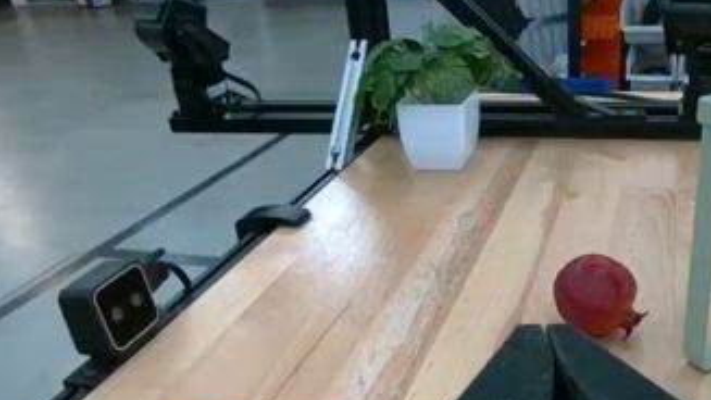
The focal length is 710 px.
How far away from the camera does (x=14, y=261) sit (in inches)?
102.40

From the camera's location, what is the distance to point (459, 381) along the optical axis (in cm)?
37.8

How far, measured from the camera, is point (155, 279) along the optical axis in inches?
18.91

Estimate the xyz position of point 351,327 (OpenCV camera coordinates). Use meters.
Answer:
(-0.001, 0.081, 0.448)

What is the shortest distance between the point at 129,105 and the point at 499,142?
13.068 feet

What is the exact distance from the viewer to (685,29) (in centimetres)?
65.2

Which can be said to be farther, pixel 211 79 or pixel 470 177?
pixel 211 79

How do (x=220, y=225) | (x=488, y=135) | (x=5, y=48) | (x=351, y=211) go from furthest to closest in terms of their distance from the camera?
(x=5, y=48) > (x=220, y=225) > (x=488, y=135) > (x=351, y=211)

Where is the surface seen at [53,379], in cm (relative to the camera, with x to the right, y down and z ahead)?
(-74.8, 45.5, 188.9)

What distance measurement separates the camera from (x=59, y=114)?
4.371 m

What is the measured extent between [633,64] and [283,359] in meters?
2.385

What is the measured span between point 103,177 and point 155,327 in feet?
9.846

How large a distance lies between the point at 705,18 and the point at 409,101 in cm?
29.3

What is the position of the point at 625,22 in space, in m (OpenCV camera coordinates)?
(0.967, -0.638, 2.424)

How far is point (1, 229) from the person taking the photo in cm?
289.0

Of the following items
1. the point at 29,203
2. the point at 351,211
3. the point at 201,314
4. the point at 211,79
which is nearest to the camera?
the point at 201,314

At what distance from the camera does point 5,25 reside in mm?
5920

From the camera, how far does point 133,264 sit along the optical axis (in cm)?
45.5

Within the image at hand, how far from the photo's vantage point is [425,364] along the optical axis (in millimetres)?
398

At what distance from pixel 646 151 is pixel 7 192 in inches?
123.52

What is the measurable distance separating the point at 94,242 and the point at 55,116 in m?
1.952

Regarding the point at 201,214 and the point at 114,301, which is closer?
the point at 114,301
